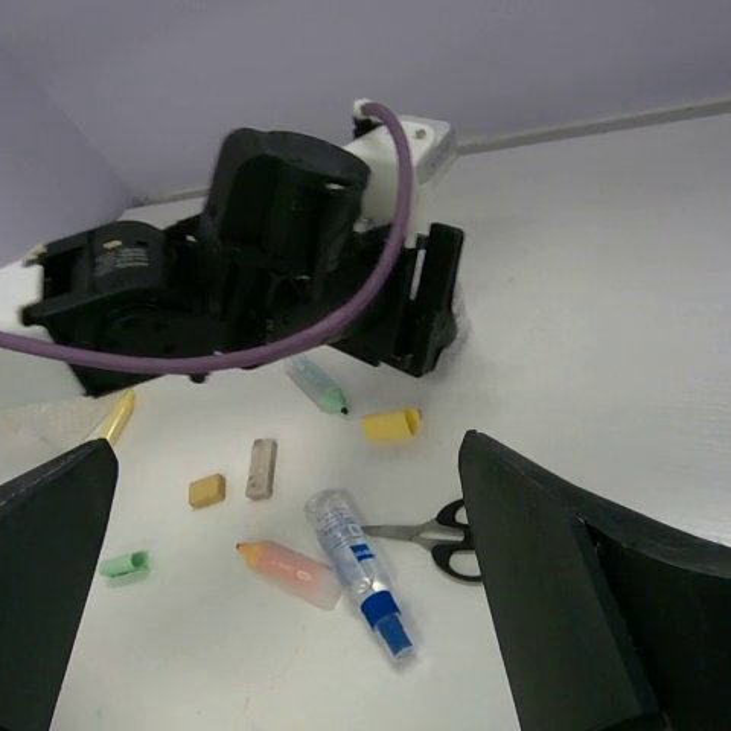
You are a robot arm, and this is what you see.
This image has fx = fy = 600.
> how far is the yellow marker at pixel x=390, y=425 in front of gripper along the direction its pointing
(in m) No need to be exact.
Estimated 0.19 meters.
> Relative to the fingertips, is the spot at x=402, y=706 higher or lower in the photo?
In the photo, the spot at x=402, y=706 appears lower than the fingertips.
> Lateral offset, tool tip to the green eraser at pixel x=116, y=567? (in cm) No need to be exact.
16 centimeters left, more or less.
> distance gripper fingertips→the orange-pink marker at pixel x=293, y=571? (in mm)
327 millimeters.
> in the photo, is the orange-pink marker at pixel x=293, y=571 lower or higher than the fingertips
The orange-pink marker at pixel x=293, y=571 is lower in the photo.
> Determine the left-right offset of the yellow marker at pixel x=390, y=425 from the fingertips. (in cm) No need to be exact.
7 centimeters right, approximately.
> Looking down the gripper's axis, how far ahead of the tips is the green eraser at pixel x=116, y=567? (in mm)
I'd say 127 millimeters.
